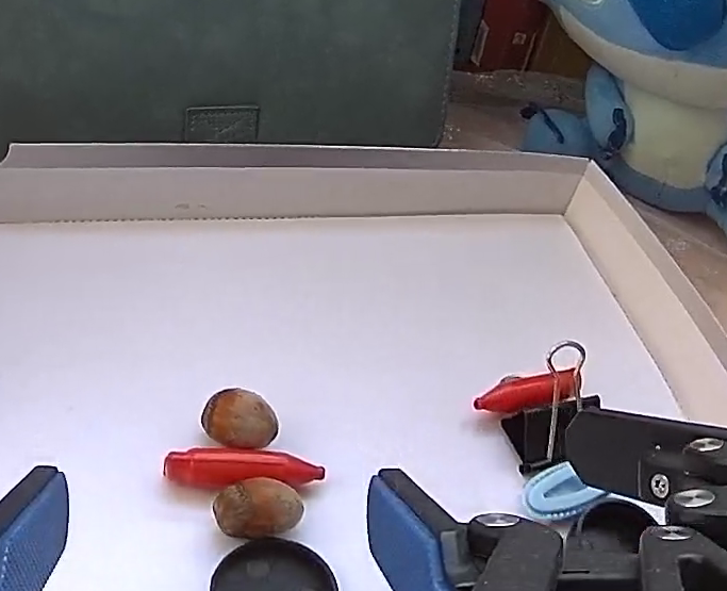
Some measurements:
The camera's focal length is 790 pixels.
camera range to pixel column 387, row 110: 354 millimetres
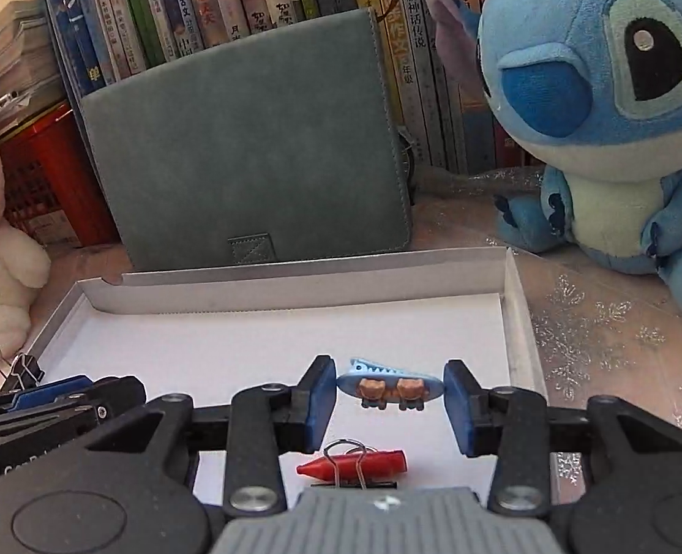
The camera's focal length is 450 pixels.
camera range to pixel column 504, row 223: 267 millimetres
